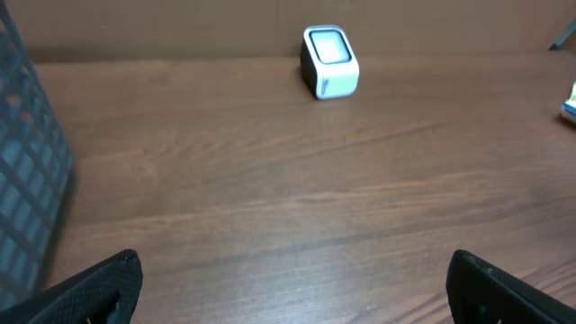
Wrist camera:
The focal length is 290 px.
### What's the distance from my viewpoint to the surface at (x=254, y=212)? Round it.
Around 0.40 m

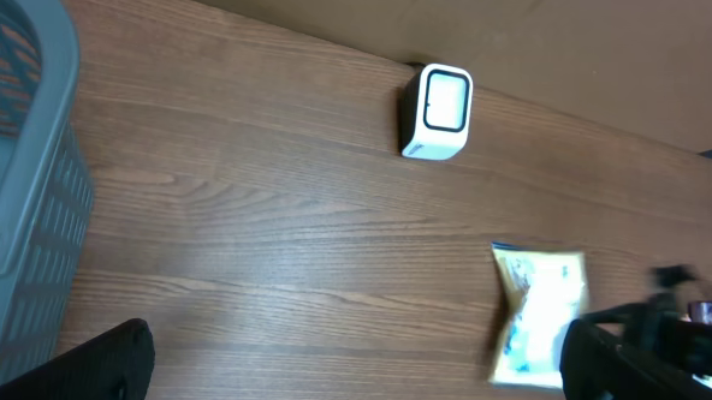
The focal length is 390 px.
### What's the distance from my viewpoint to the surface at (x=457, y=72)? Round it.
Around 0.56 m

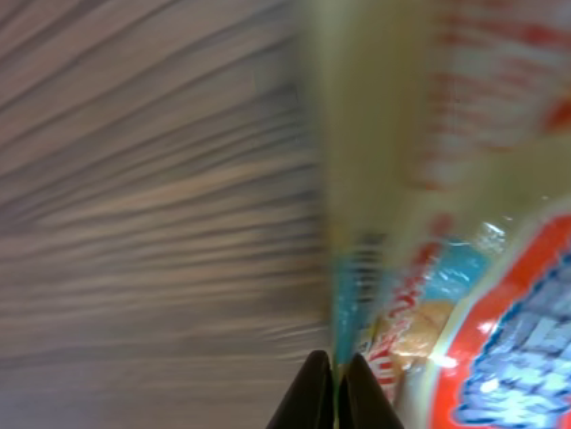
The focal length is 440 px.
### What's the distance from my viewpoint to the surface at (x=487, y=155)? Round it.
Around 0.10 m

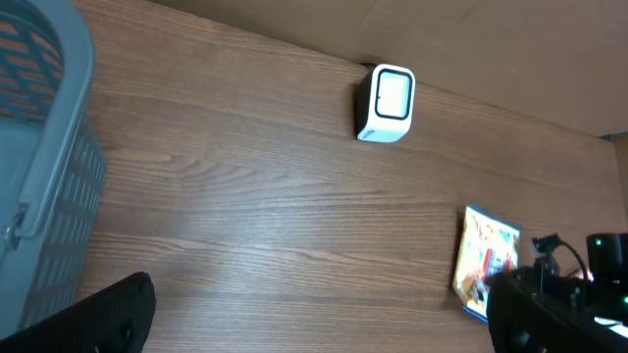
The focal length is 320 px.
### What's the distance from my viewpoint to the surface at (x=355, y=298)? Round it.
Around 0.54 m

